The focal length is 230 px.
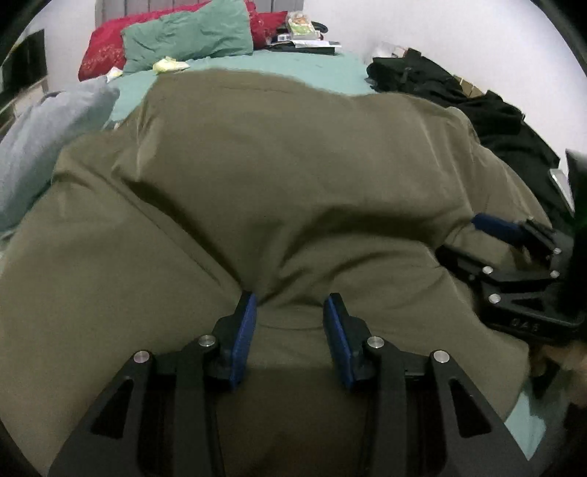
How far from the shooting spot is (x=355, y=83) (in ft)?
1.435

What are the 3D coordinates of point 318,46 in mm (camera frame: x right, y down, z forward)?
(137, -921, 783)

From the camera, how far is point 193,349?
0.067 meters

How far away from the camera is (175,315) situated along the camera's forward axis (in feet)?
0.282

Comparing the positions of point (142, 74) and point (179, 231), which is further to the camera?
point (142, 74)

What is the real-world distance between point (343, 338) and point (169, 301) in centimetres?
7.5

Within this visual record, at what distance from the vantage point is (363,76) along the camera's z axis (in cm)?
52.6

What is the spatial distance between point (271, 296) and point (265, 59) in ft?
2.552

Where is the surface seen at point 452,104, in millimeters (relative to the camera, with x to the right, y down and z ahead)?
(317, -263, 298)

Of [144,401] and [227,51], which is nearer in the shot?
[144,401]

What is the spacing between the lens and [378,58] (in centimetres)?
42.8

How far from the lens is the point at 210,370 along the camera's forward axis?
62 millimetres

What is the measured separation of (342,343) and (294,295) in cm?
3.7

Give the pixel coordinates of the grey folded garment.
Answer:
(40, 147)

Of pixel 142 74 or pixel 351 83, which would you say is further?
pixel 142 74

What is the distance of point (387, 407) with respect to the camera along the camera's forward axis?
0.146 ft

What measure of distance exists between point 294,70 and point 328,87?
16.0 centimetres

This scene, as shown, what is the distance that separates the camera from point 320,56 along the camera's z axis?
742 mm
